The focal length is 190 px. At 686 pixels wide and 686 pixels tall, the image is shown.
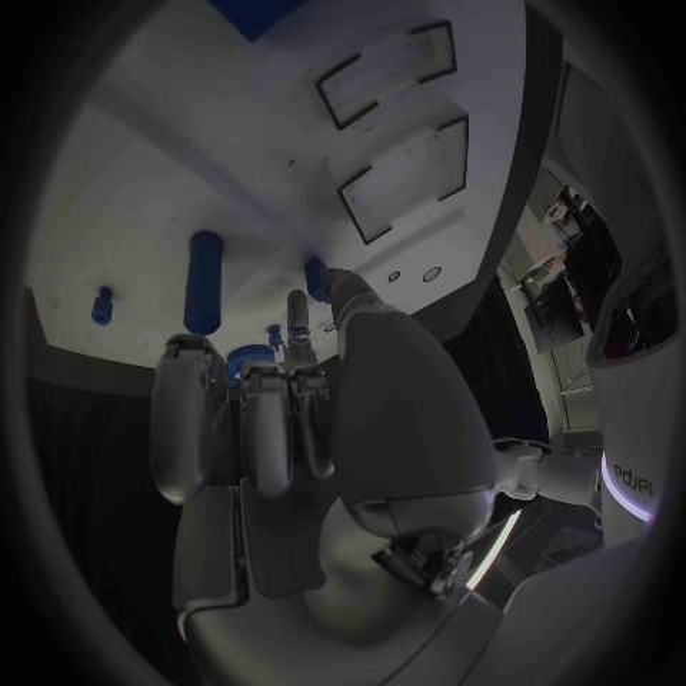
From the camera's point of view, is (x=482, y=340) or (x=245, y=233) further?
(x=482, y=340)

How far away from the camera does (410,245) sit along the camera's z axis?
14.3 centimetres

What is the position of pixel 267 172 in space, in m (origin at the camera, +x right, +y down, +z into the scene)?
(-0.034, -0.065, 0.074)

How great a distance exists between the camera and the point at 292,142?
0.067 m

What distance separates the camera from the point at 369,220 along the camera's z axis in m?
0.099

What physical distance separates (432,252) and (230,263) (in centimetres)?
16.1

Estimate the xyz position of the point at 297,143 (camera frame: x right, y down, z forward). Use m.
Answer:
(-0.019, -0.072, 0.068)

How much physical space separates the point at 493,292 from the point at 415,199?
1552 mm

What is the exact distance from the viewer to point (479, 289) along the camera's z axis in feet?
0.999

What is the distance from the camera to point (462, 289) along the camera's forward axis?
275 millimetres

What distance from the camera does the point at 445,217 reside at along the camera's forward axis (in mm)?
130

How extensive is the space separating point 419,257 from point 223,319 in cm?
18.2

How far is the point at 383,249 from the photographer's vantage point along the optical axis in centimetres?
14.8

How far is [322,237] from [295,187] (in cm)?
3.8

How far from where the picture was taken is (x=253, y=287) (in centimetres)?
13.9

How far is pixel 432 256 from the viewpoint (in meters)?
0.161

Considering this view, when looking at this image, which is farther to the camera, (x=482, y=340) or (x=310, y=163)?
(x=482, y=340)

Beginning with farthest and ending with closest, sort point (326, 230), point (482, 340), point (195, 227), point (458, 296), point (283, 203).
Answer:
point (482, 340), point (458, 296), point (326, 230), point (283, 203), point (195, 227)

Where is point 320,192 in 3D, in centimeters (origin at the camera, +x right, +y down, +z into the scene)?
(-1.0, -6.6, 9.3)

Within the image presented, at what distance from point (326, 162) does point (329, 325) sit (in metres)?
0.149

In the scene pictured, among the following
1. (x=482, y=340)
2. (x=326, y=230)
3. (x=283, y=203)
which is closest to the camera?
(x=283, y=203)

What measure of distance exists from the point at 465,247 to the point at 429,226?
65 mm

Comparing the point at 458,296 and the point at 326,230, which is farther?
the point at 458,296
